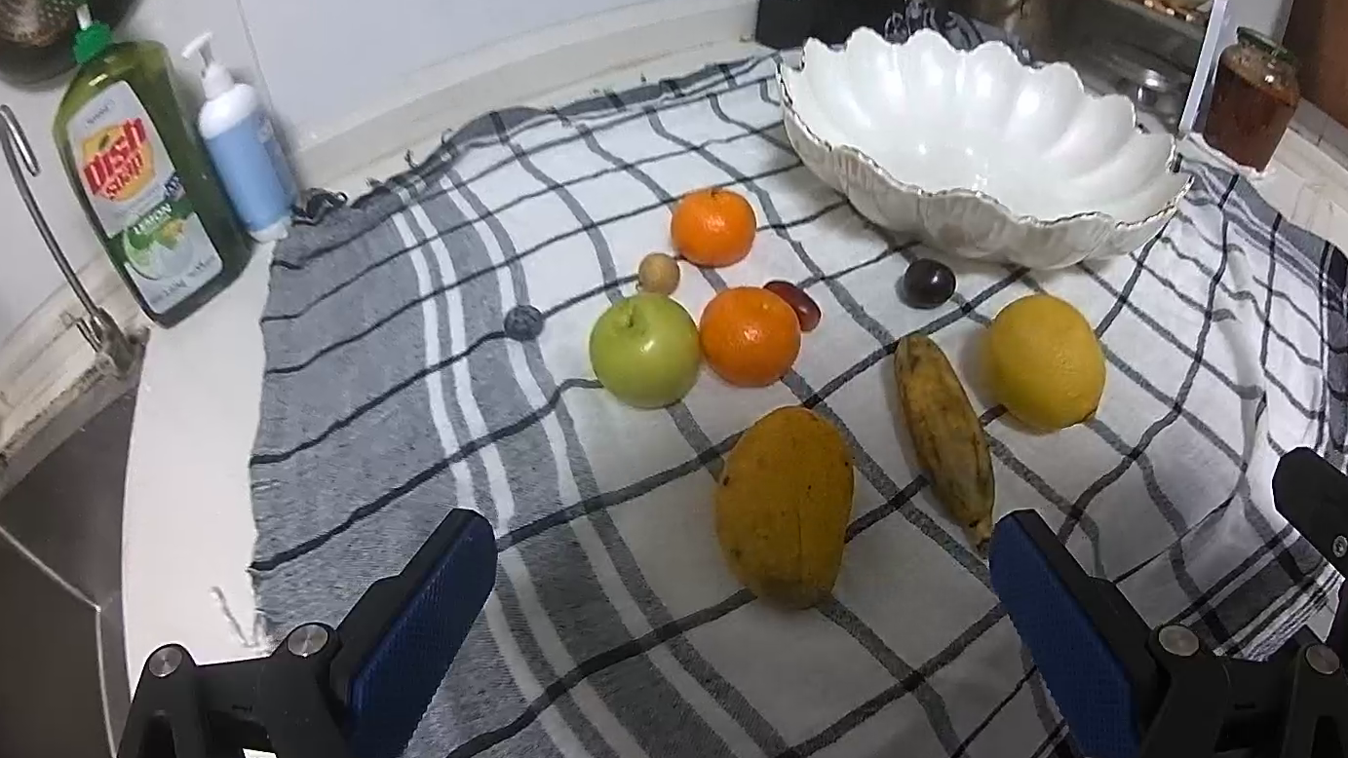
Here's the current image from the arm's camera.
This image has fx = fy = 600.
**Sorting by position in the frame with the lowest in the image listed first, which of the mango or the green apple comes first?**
the mango

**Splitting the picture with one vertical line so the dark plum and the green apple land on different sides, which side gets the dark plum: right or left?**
right

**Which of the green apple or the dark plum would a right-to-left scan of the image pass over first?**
the dark plum

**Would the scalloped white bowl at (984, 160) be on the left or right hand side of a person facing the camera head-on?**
left

